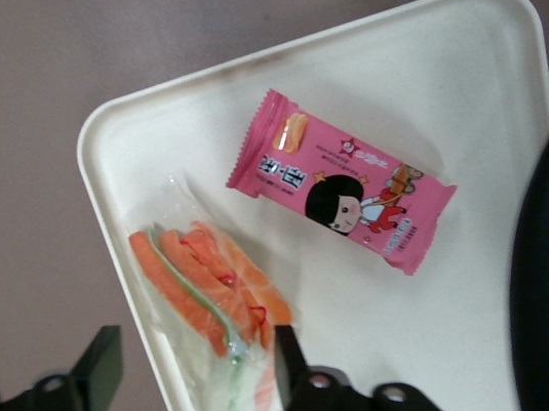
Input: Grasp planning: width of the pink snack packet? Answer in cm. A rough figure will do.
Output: 5 cm
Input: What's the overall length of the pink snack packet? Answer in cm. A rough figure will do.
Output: 11 cm
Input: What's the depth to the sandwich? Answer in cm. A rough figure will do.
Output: 23 cm
